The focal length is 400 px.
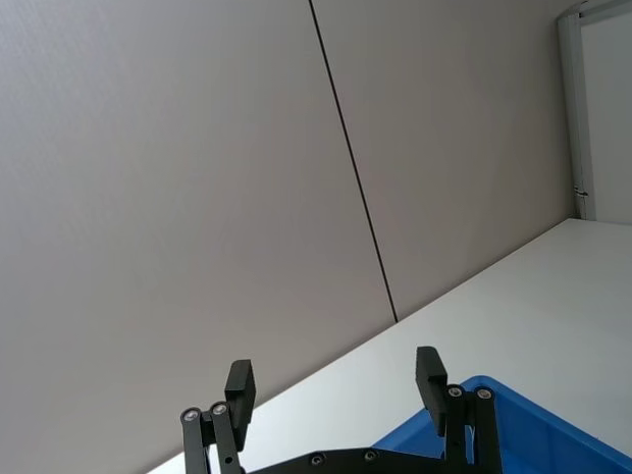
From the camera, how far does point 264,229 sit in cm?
49.7

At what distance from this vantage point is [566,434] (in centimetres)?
28.4

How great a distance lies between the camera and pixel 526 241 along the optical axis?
0.722 metres

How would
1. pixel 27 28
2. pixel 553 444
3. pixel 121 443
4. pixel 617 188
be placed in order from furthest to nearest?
pixel 617 188, pixel 121 443, pixel 27 28, pixel 553 444

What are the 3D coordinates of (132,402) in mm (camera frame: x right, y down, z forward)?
(-210, 188, 460)

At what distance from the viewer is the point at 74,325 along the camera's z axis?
0.422 meters

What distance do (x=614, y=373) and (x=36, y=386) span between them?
0.593 metres

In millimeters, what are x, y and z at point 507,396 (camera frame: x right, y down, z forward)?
(158, 132, 330)

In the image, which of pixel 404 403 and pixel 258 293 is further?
pixel 258 293

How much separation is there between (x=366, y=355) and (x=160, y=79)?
424 millimetres

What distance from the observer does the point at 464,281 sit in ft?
2.189

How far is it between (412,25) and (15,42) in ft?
1.489

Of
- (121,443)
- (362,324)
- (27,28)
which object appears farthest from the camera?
(362,324)

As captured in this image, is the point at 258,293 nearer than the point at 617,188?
Yes

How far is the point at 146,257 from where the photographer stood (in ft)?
1.448

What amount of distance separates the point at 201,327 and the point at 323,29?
1.284 feet

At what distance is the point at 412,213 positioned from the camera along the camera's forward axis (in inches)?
23.39

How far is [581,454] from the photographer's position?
0.278 m

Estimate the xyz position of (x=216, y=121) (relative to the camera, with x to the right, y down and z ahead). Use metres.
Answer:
(-0.111, -0.129, 0.450)

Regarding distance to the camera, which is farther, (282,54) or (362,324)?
(362,324)

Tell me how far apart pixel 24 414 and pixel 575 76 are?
87.8 centimetres

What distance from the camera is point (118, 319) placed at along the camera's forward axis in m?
0.439

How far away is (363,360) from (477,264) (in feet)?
0.904
